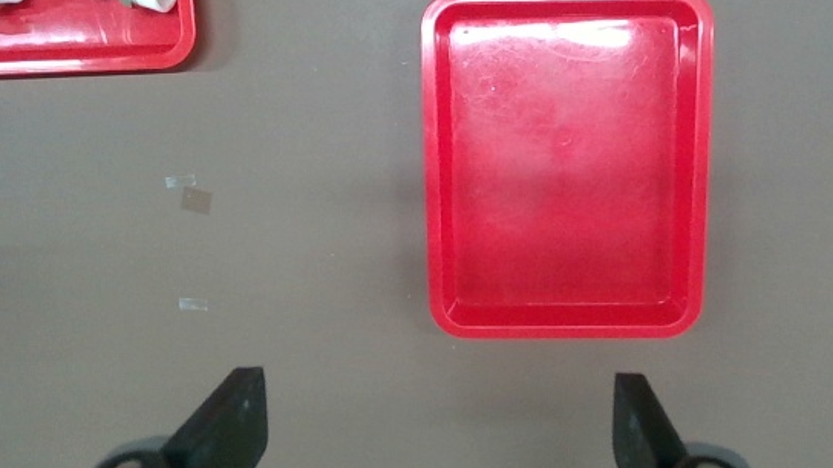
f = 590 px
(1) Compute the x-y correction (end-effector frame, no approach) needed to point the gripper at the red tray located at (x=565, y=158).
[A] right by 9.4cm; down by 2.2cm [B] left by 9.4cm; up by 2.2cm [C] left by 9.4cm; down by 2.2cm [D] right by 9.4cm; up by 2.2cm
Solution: [D] right by 9.4cm; up by 2.2cm
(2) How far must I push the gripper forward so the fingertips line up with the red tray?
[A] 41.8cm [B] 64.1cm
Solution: [A] 41.8cm
